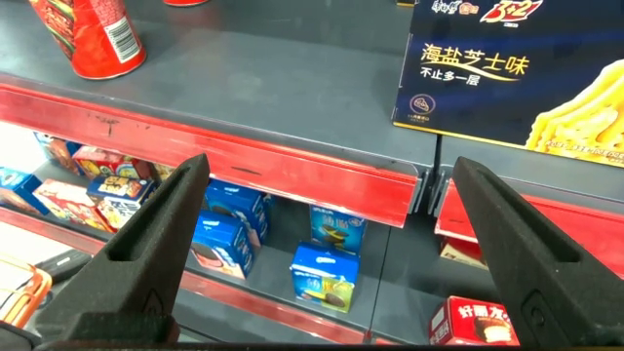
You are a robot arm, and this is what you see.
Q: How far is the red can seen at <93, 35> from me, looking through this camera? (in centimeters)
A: 28.0 cm.
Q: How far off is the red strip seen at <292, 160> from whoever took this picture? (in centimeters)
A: 23.9 cm.
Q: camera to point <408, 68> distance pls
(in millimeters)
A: 206 mm.
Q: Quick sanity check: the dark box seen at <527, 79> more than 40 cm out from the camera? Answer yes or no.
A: No.
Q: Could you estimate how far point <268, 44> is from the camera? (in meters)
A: 0.341 m.
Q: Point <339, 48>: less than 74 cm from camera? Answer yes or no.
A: Yes.
